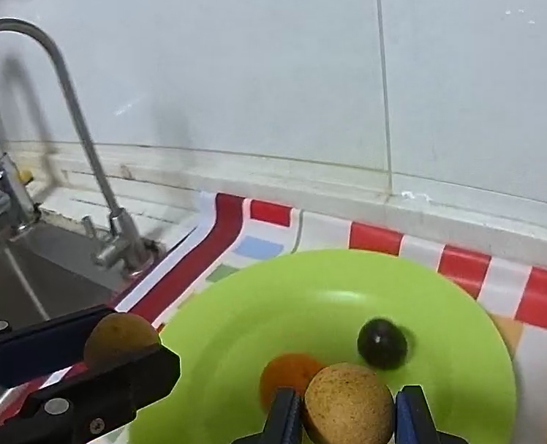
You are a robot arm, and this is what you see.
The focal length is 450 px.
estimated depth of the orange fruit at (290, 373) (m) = 0.219
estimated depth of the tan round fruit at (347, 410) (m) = 0.103
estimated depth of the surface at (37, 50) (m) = 0.496
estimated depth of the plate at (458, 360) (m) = 0.229
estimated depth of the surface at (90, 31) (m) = 0.421
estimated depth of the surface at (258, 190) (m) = 0.386
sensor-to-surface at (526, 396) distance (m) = 0.210
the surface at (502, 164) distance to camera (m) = 0.265
